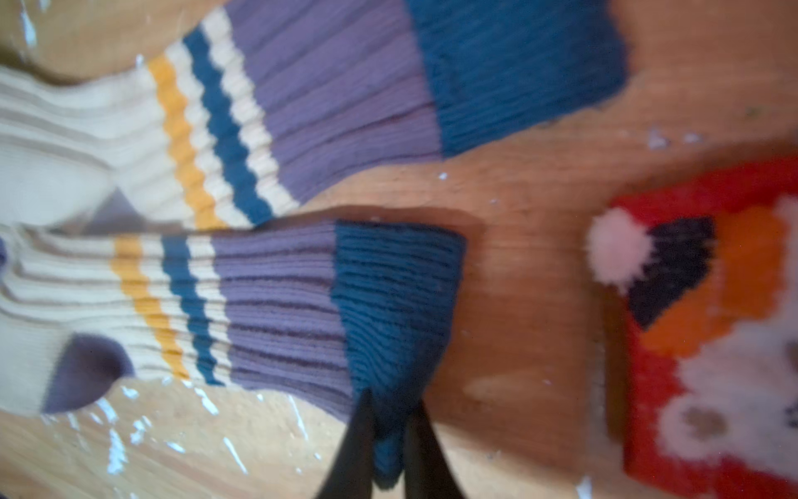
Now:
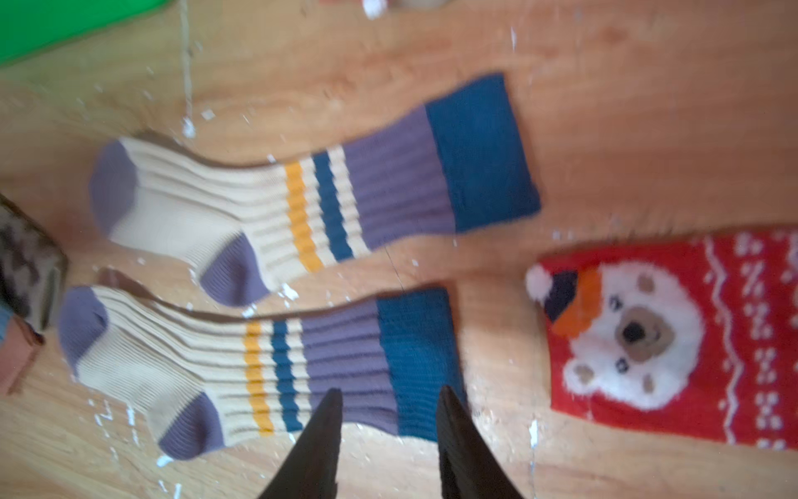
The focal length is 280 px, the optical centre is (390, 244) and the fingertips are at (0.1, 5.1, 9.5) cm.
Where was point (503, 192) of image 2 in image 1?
[542, 50]
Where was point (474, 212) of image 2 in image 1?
[476, 108]
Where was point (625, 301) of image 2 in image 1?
out of view
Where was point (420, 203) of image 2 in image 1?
[371, 103]
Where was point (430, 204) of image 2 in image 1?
[390, 104]
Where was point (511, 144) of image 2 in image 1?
out of view
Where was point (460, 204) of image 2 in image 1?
[448, 93]
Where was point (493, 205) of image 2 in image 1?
[517, 86]
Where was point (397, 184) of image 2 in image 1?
[325, 66]
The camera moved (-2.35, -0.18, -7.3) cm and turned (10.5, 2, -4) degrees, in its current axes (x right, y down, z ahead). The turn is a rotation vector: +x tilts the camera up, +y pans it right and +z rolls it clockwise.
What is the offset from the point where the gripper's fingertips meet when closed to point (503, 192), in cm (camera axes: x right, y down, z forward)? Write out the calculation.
Match in image 1: (542, 50)
Lens distortion: small
Corrected for the turn = (542, 50) rotated by (-10.5, -2, 4) degrees = (526, 130)
Shift in y = 130 − 192 = -62 px
Pixels from centre = 130 − 244 = -114 px
Depth = (focal length × move down − pixels from centre × move ahead) ÷ shift = (280 × (-0.18) − (-114) × (-7.3)) ÷ (-62) = (-50.4 − 832.2) ÷ (-62) = -882.6 ÷ (-62) = 14.2 cm
Right of the camera = (x − centre x) × depth ÷ focal length = (503 − 390) × 14.2 ÷ 280 = 5.7 cm
Down from the camera = (y − centre y) × depth ÷ focal length = (192 − 244) × 14.2 ÷ 280 = -2.6 cm
Offset = (right, down, depth) − fingertips = (5.7, -2.6, 14.2) − (0.1, 5.1, 9.5) = (5.6, -7.7, 4.7) cm
Between the fingers? no
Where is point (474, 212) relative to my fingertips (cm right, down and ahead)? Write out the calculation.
Match in image 1: (476, 108)
Lens distortion: small
Corrected for the turn = (476, 108) rotated by (-10.5, -2, 4) degrees = (467, 173)
Shift in y = 173 − 212 = -39 px
Pixels from centre = 173 − 244 = -71 px
Depth = (focal length × move down − pixels from centre × move ahead) ÷ shift = (280 × (-0.18) − (-71) × (-7.3)) ÷ (-39) = (-50.4 − 518.3) ÷ (-39) = -568.7 ÷ (-39) = 14.6 cm
Right of the camera ≈ 4.3 cm
Down from the camera ≈ -1.5 cm
Offset = (right, down, depth) − fingertips = (4.3, -1.5, 14.6) − (0.1, 5.1, 9.5) = (4.2, -6.6, 5.1) cm
Between the fingers? no
